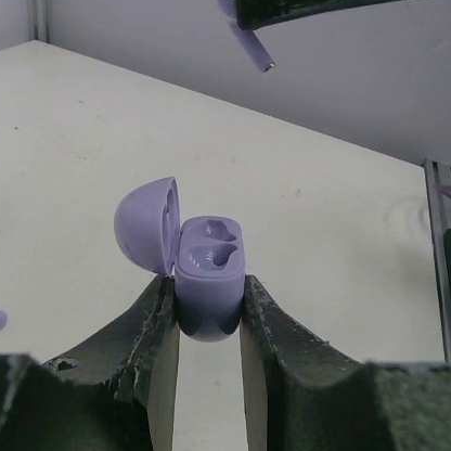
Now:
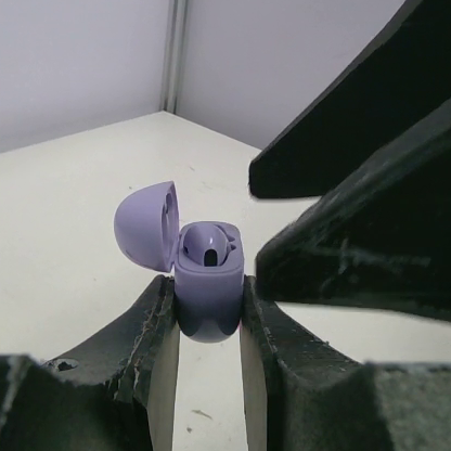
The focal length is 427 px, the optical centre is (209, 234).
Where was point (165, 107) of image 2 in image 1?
[36, 36]
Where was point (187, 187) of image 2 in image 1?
[82, 122]
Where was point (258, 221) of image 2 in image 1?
[164, 150]
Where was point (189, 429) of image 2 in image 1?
hidden
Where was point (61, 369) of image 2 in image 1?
on the gripper
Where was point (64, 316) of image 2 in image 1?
out of view
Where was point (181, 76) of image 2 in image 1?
out of view
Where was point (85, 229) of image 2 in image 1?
out of view
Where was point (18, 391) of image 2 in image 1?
on the gripper
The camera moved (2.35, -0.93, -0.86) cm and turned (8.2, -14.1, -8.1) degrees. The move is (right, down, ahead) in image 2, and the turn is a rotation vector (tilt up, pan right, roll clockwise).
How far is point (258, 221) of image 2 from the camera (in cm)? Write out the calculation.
Same point in image 1: (164, 150)
Lens distortion: small
With the camera's turn undone = (164, 150) rotated by (-8.2, 14.1, 8.1) degrees = (277, 214)
Disparity in x = 277 - 258 = 19 px
Pixels from centre = 277 - 209 = 68 px
Depth = (focal length * move right - pixels from centre * move ahead) / disparity = (427 * 2.35 - 68 * (-0.86)) / 19 = (1003.45 - (-58.48)) / 19 = 1061.93 / 19 = 55.9 cm
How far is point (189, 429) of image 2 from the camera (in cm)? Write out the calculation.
Same point in image 1: hidden, so can't triangulate
Depth by eye ≈ 30.5 cm
